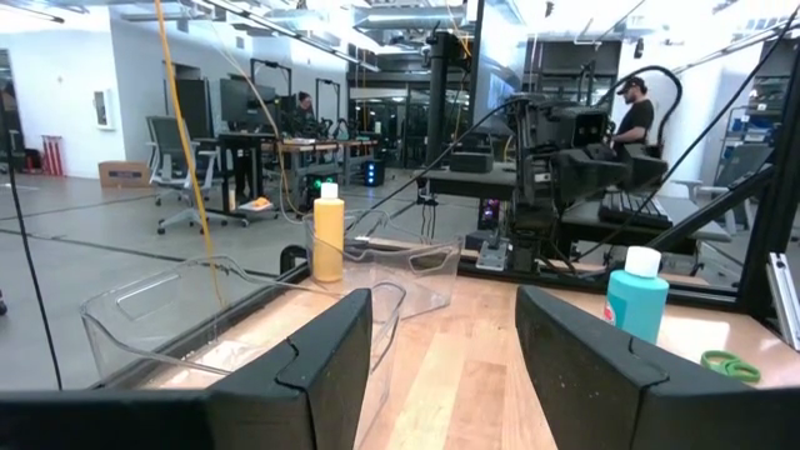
estimated depth of the round white flip cap near <643, 260> (centimetres) = 37.2
the round white flip cap near <643, 260> left-right relation to gripper = right
finger-to-light blue bottle gap (centimetres) = 33.0
